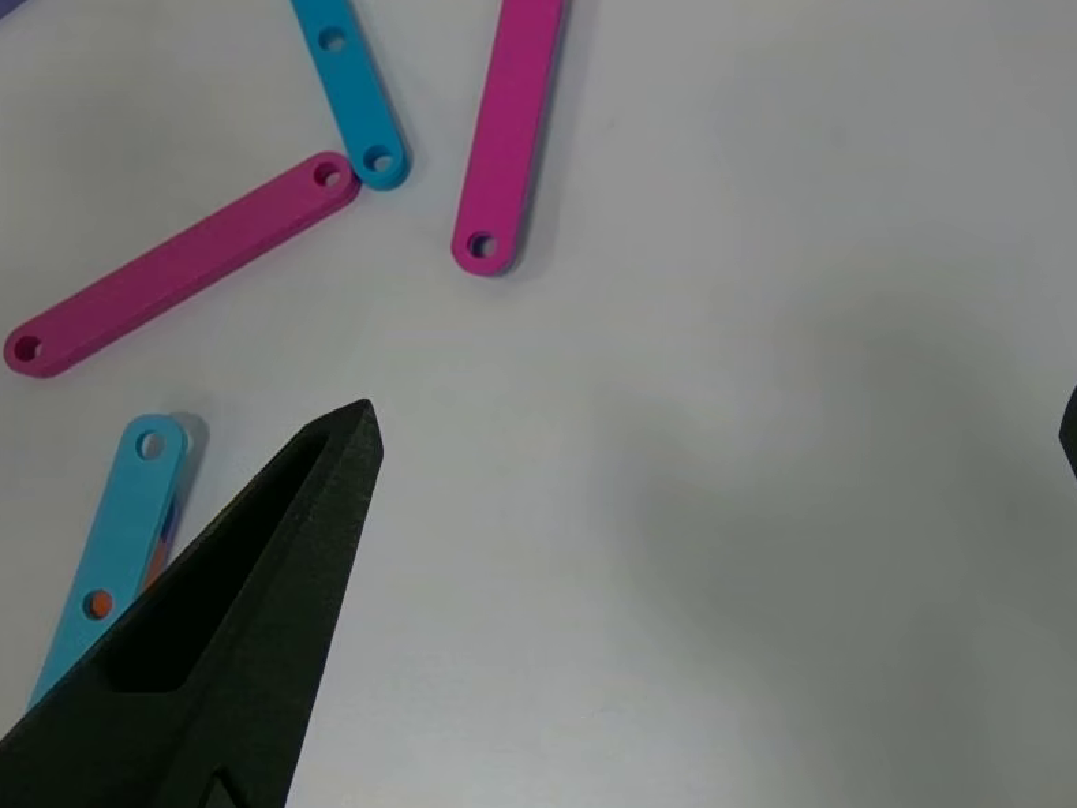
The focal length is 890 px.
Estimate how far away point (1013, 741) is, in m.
0.25
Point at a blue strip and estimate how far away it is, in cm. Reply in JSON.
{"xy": [365, 119], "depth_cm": 29.8}
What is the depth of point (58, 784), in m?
0.07
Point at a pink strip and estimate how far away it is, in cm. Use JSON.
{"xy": [55, 340], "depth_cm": 28.6}
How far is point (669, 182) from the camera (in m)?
0.30
